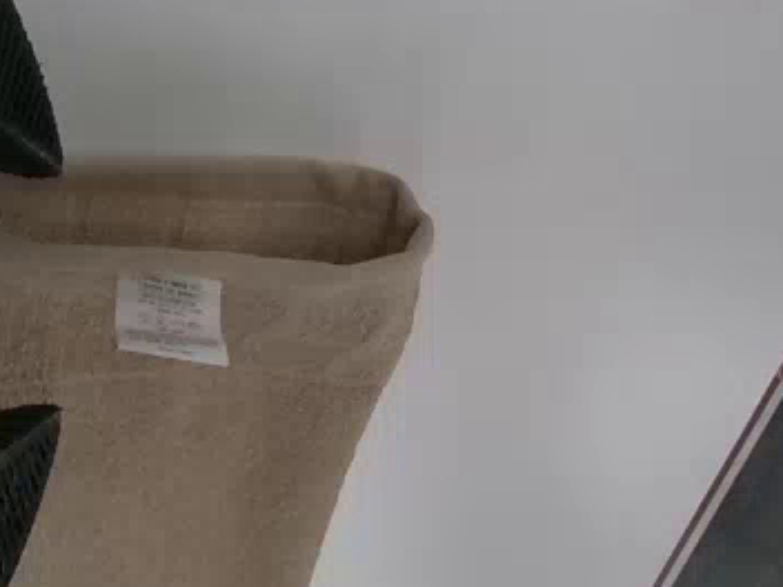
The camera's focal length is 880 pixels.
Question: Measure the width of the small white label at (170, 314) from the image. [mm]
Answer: 28 mm

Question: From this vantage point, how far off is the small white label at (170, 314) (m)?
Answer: 0.239 m

